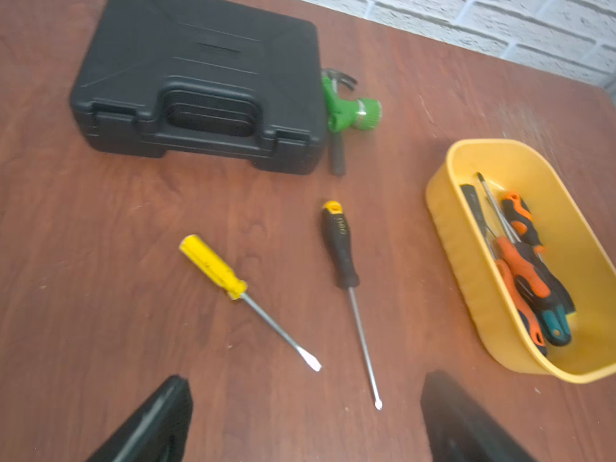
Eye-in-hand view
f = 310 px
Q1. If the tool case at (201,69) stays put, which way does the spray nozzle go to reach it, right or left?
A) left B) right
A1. A) left

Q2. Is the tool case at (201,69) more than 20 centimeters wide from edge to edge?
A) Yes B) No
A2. A) Yes

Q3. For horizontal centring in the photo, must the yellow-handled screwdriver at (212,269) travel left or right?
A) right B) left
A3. A) right

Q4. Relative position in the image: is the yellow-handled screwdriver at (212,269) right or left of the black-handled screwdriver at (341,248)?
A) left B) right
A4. A) left

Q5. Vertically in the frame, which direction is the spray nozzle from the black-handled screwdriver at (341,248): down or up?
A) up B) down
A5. A) up

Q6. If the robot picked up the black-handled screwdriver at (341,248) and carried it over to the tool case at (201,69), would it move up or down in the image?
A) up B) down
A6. A) up

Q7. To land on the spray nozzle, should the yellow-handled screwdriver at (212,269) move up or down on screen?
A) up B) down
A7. A) up

